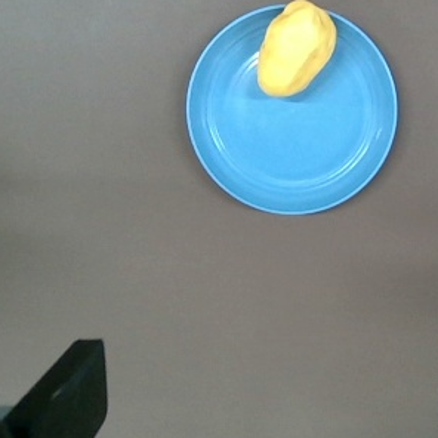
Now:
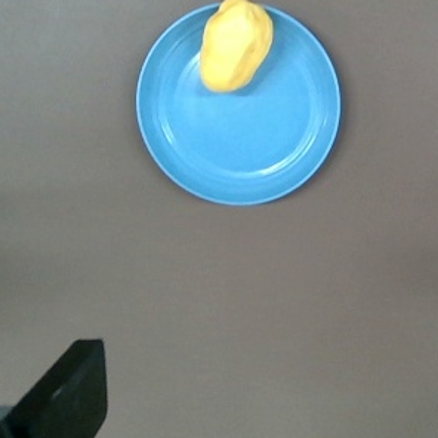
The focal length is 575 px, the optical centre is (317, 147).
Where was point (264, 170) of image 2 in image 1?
[310, 180]
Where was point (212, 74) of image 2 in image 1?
[270, 77]
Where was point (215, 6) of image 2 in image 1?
[279, 7]
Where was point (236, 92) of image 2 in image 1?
[290, 97]
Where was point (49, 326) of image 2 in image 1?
[71, 323]
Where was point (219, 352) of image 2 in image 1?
[245, 364]
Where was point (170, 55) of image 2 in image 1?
[226, 53]
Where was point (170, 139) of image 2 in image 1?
[217, 140]
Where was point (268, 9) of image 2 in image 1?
[332, 15]
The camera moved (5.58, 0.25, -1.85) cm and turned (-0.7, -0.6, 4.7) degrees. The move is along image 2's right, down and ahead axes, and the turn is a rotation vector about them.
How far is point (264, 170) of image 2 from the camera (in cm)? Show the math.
Match in image 1: (310, 180)
Lens distortion: small
With the camera's turn undone = (310, 180) rotated by (0.7, 0.6, -4.7) degrees = (318, 173)
Disparity in x = 318 - 264 = 54 px
Pixels from centre = 318 - 317 = 1 px
Depth = (focal length * move right - pixels from centre * move ahead) / disparity = (575 * 5.58 - 1 * (-1.85)) / 54 = (3208.5 - (-1.85)) / 54 = 3210.35 / 54 = 59.5 cm
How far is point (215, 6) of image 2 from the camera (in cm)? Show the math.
Match in image 1: (279, 7)
Lens distortion: small
With the camera's turn undone = (279, 7) rotated by (0.7, 0.6, -4.7) degrees = (273, 3)
Disparity in x = 273 - 215 = 58 px
Pixels from centre = 273 - 317 = -44 px
Depth = (focal length * move right - pixels from centre * move ahead) / disparity = (575 * 5.58 - (-44) * (-1.85)) / 58 = (3208.5 - 81.4) / 58 = 3127.1 / 58 = 53.9 cm
